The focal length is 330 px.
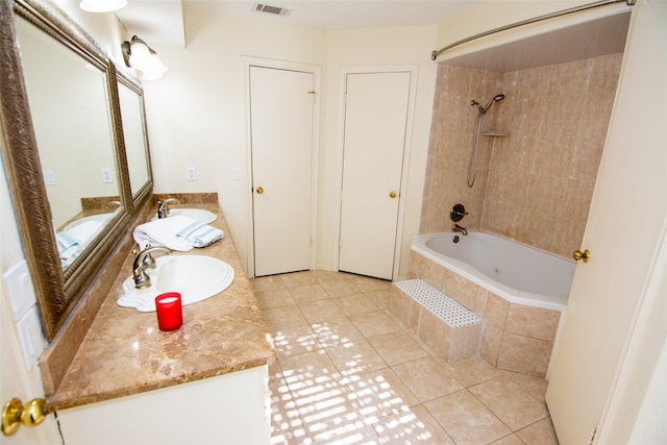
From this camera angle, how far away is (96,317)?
1074mm

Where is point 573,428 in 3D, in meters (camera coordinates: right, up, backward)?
(1.05, -0.90, -1.42)

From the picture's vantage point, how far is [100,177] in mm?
1322

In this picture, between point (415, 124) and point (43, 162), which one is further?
point (415, 124)

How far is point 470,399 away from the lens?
185 centimetres

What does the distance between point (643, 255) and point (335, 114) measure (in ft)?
8.36

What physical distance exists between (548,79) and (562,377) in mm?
2329

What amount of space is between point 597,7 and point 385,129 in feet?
5.35

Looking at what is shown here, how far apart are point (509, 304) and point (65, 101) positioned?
2.36m

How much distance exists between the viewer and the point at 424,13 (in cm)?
248

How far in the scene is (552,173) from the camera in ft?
8.86

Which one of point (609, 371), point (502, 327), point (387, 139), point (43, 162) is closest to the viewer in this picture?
point (43, 162)

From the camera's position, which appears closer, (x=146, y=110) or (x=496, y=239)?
(x=146, y=110)

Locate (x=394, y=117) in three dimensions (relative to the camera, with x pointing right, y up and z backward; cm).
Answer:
(56, 96, -298)

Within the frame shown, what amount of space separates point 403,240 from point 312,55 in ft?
6.31

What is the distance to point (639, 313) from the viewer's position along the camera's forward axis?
106 centimetres

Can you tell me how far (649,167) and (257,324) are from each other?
4.77ft

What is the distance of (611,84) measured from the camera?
2316 millimetres

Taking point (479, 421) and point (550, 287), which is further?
point (550, 287)

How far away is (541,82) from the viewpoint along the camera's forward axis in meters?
2.75

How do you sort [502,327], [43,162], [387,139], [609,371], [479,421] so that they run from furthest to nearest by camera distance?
[387,139] → [502,327] → [479,421] → [609,371] → [43,162]

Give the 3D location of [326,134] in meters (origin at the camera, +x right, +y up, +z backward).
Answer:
(-0.07, 0.85, -3.18)

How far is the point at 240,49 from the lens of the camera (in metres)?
2.74
